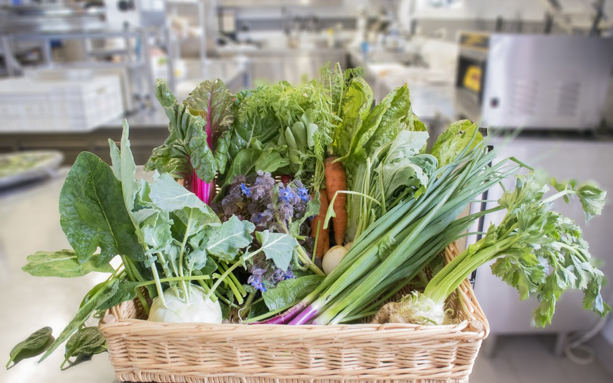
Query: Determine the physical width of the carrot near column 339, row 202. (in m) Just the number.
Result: 0.026
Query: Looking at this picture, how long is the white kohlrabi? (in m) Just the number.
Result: 0.084
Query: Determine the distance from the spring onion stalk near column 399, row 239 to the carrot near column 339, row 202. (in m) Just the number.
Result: 0.126
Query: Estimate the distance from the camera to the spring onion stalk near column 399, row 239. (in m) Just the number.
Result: 0.753
